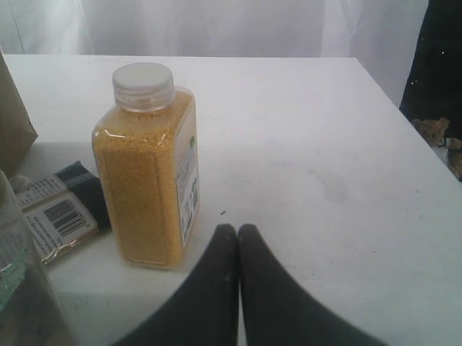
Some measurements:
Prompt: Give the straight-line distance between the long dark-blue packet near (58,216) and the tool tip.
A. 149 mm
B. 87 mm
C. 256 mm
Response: C

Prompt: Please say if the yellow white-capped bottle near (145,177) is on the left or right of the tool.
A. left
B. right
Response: A

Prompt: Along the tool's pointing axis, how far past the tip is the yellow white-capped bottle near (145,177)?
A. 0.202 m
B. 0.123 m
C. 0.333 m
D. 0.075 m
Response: B

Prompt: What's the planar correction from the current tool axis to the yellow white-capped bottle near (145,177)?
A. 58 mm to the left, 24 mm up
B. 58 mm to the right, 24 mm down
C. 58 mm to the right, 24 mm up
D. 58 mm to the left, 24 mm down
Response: D

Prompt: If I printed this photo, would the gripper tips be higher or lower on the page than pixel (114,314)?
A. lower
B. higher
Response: B

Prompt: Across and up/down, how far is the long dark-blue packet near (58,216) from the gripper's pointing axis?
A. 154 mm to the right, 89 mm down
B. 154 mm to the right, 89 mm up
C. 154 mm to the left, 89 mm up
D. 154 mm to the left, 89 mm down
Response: D

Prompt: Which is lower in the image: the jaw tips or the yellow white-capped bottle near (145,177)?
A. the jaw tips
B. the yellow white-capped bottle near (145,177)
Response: A

